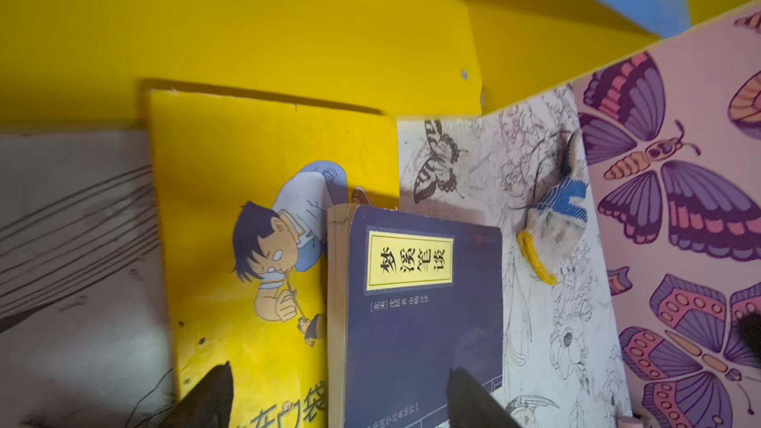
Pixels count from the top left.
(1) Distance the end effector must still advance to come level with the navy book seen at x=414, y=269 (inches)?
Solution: 3.5
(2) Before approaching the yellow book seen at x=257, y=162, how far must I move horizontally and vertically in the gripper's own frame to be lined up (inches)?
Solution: left by 1.5, up by 1.7
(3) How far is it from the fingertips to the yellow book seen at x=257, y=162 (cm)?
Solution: 10.2
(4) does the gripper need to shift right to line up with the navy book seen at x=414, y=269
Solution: yep
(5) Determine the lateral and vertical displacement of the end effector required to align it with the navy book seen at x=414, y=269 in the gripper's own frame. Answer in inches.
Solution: right by 1.9, down by 0.9
